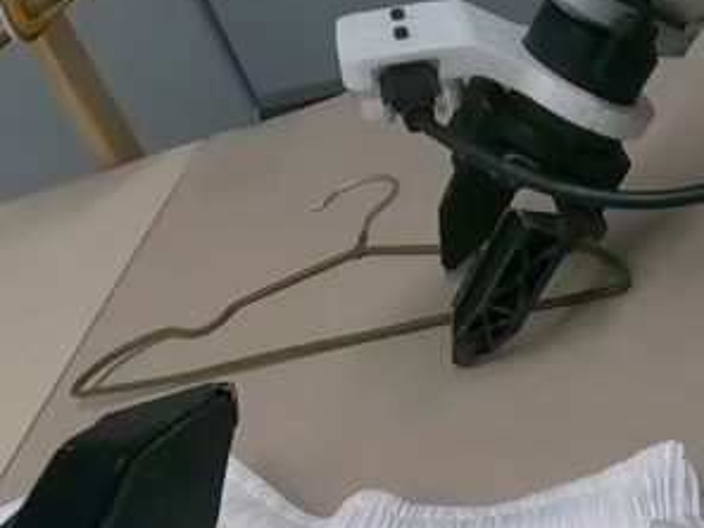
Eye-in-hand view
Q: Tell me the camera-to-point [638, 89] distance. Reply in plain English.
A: About 0.342 metres.
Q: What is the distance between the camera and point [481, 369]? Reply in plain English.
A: I'd say 0.363 metres.
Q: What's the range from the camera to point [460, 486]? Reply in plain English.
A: Depth: 0.315 metres.
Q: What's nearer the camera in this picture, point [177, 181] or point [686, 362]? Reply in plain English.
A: Point [686, 362] is the nearer one.
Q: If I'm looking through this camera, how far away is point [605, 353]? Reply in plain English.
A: That's 0.340 metres.
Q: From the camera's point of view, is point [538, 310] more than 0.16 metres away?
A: Yes.
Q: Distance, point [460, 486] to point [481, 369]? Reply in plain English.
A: Roughly 0.061 metres in a straight line.
